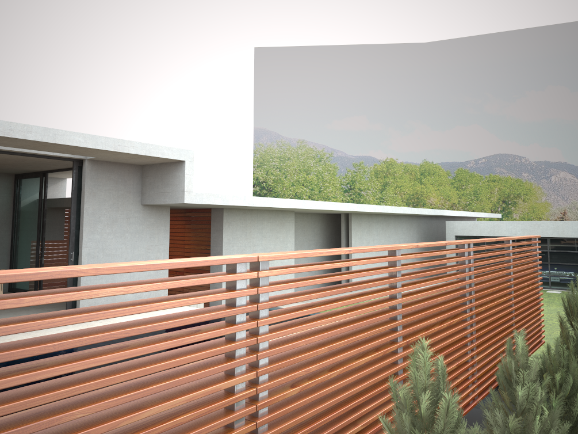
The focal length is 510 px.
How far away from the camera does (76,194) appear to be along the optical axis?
10775mm

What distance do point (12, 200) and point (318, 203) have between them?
8.63 metres

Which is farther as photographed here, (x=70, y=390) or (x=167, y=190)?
(x=167, y=190)

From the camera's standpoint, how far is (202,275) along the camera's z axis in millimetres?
2528

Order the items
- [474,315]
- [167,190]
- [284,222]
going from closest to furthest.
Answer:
[474,315] → [167,190] → [284,222]

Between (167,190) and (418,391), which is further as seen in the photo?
(167,190)

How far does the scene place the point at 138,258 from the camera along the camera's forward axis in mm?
11809

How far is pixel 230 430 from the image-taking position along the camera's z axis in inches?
104

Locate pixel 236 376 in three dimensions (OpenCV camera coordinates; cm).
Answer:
(-27, 80, 265)

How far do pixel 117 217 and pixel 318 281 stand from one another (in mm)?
9067

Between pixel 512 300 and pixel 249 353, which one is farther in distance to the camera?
pixel 512 300

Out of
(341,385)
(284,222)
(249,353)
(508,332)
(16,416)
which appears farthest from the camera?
(284,222)

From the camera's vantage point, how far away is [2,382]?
172cm

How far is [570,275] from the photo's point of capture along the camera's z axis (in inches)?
811

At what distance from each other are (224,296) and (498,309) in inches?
194

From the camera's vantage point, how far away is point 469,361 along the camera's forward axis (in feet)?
18.3

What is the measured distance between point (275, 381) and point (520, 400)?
2.15 metres

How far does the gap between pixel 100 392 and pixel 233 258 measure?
835 millimetres

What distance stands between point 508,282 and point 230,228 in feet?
28.4

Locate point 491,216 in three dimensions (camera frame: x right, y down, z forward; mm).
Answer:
(11716, -62, 29543)

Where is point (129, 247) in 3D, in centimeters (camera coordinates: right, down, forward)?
(-362, 69, 1160)

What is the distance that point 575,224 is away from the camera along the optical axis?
66.8 feet

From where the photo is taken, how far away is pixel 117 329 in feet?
6.88
